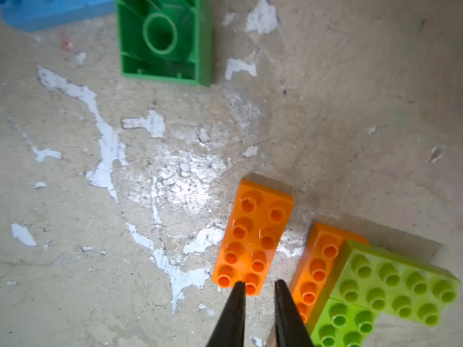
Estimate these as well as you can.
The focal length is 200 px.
open gripper how much for the lime green brick at column 375, row 279?
[a] 31 mm
[b] 107 mm
[c] 71 mm
[d] 47 mm
Answer:
[a]
What distance separates the lime green brick at column 375, row 279 from the camera?
[a] 222 mm
[b] 109 mm
[c] 452 mm
Answer:
[b]
What length does the lime green brick at column 375, row 279 have?
[a] 29 mm
[b] 64 mm
Answer:
[b]
How far back from the lens is the orange lego brick at column 262, row 209?
[a] 70 mm
[b] 106 mm
Answer:
[b]
